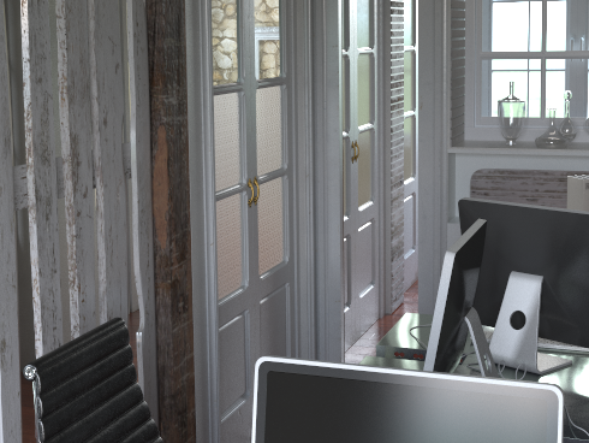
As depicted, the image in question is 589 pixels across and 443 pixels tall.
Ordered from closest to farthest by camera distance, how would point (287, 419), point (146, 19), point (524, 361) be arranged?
point (287, 419) < point (524, 361) < point (146, 19)

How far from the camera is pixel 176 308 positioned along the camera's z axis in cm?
369

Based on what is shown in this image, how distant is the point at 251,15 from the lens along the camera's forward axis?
4.35 meters

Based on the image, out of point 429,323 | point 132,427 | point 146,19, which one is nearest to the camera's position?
point 132,427

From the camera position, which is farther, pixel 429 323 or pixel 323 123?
pixel 323 123

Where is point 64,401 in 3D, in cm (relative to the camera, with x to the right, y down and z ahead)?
(-53, 41, 243)

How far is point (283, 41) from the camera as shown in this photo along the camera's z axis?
15.6 ft

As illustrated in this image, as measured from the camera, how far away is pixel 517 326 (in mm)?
3337

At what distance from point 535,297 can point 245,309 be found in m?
1.57

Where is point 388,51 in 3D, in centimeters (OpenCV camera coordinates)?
(57, -102, 639)

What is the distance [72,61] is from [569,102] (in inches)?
104

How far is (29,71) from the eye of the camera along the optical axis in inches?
112

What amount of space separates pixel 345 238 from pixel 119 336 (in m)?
3.25

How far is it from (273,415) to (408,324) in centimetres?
202

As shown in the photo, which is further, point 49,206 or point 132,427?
point 49,206

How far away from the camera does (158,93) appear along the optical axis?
3531mm

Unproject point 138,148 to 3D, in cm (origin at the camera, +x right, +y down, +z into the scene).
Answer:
(-51, -24, 346)

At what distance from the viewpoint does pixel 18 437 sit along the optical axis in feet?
9.46

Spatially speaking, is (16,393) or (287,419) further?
(16,393)

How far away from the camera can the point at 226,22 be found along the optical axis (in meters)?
4.14

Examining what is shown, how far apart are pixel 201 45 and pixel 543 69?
1.94 metres

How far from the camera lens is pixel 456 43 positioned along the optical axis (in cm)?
488

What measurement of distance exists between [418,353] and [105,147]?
3.89ft
